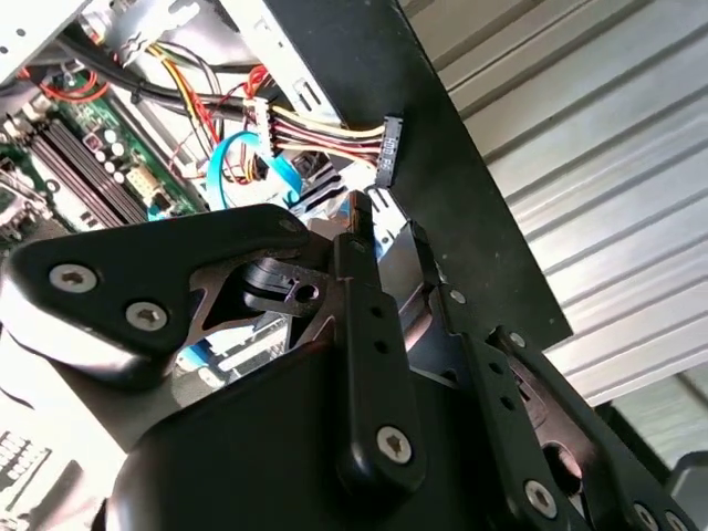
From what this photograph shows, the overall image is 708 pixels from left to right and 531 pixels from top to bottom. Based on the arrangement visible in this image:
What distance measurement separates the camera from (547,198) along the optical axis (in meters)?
0.353

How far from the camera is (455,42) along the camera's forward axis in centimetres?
30.0

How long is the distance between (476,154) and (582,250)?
263mm

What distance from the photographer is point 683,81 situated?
310 mm

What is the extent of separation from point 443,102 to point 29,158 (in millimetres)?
323

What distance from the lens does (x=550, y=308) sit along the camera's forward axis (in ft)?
0.627

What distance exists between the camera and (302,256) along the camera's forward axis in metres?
0.113

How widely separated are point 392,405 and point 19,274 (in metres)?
0.061

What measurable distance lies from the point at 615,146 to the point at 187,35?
32.3 centimetres

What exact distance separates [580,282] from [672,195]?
9.9 cm

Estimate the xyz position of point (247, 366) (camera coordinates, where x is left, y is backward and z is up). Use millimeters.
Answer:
(63, -261, -62)

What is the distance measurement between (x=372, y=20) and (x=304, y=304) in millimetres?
96

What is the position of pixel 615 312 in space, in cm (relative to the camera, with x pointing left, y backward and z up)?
(-24.3, -40.2, -4.6)

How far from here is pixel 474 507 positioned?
6.9cm

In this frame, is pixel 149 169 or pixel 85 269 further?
pixel 149 169

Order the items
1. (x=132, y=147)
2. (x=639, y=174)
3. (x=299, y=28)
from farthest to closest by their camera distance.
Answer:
(x=639, y=174), (x=132, y=147), (x=299, y=28)

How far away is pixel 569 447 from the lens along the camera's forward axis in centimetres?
9.9

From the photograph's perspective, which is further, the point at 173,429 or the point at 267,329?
the point at 267,329

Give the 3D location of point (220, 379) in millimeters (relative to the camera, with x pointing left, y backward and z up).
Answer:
(71, -234, -62)

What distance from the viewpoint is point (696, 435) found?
87.3 centimetres

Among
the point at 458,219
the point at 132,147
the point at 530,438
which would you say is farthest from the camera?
the point at 132,147

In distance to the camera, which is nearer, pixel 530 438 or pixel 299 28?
pixel 530 438

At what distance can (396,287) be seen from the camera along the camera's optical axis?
0.460ft
